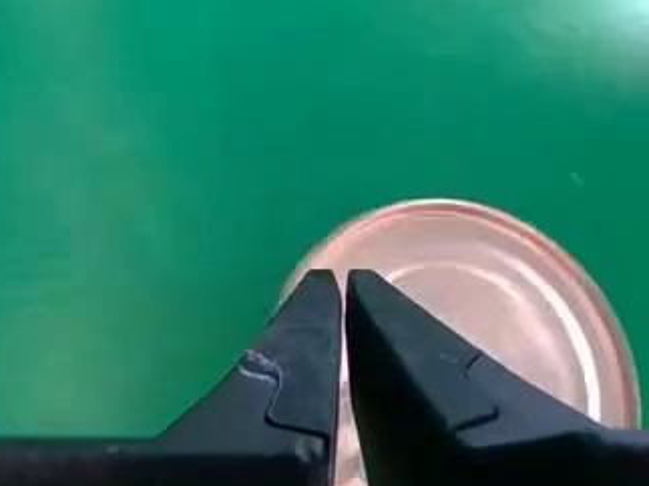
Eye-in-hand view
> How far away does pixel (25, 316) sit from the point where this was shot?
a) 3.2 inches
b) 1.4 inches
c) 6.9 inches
c)
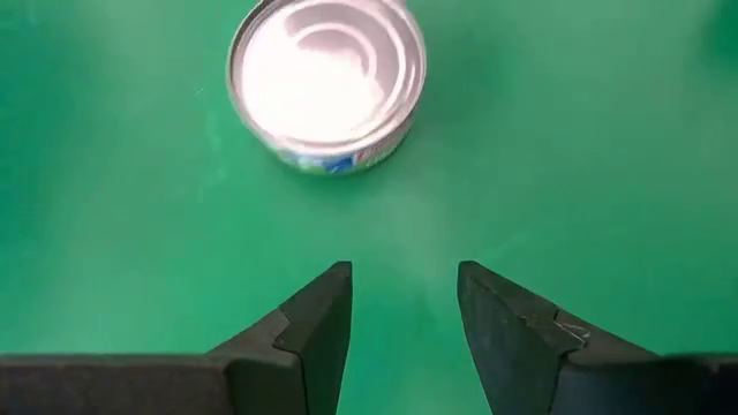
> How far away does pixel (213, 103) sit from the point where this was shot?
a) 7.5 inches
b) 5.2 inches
a)
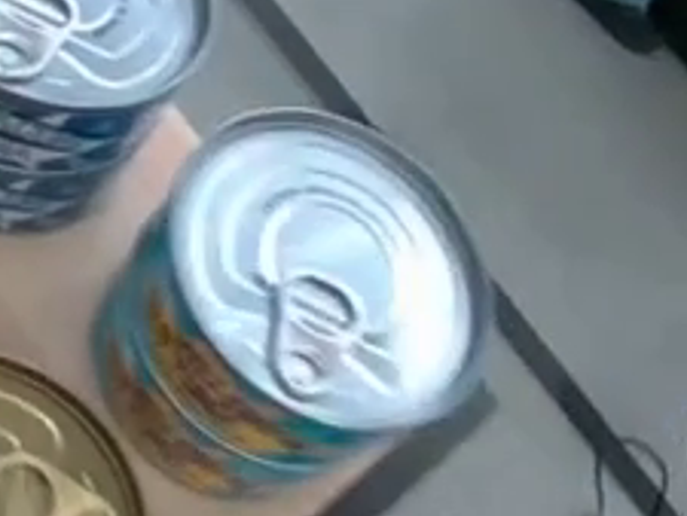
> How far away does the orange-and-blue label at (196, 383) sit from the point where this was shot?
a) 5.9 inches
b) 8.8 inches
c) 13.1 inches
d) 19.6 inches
b)
